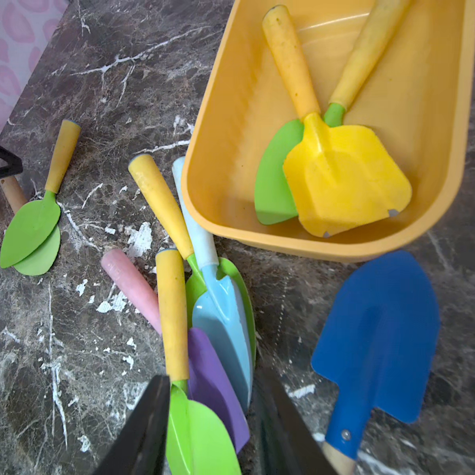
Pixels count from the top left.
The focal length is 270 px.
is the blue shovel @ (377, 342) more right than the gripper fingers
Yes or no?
yes
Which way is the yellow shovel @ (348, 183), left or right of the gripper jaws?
I'd say right.
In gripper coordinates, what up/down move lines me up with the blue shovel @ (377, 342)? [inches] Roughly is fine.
Shift 2 inches down.
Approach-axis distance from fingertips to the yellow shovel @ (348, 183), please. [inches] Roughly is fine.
Looks like 5 inches.
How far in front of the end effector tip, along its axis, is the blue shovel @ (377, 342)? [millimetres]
Roughly 64 millimetres.
